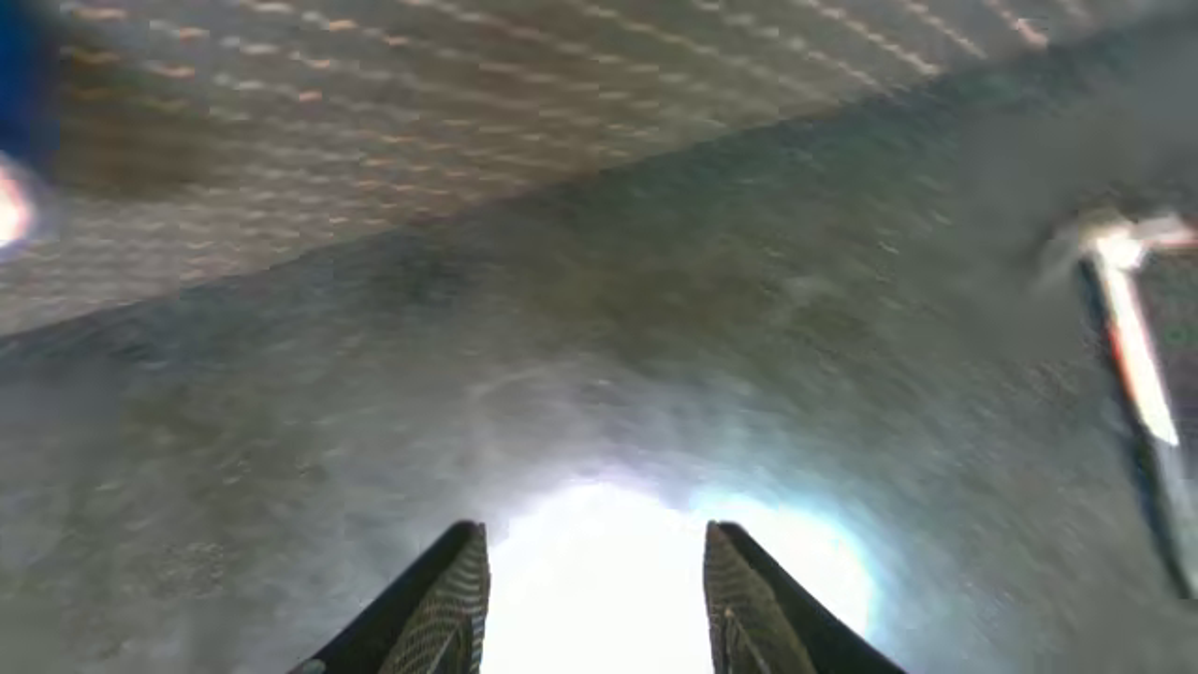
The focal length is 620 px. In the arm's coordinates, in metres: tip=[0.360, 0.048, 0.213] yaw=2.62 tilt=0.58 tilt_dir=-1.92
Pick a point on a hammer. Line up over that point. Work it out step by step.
Hammer: pixel (1124, 328)
Going straight down, the gripper lands at: (647, 437)
Offset right in the image ≈ 0.220 m
Offset up in the image ≈ 0.057 m
Image right, in the arm's axes = (cos(yaw), sin(yaw)) = (cos(2.62), sin(2.62)) = (-0.867, 0.498)
Image up, in the arm's axes = (-sin(yaw), cos(yaw)) = (-0.498, -0.867)
Move = offset right × image right + offset up × image up = 0.220 × (-0.867, 0.498) + 0.057 × (-0.498, -0.867) = (-0.219, 0.060) m
Target = tip + move = (0.360, 0.048) + (-0.219, 0.060) = (0.141, 0.108) m
Distance to move = √((-0.219)² + 0.060²) = 0.227 m
Lined up before the move (within 0.02 m)? 0.227 ≥ 0.02, so no
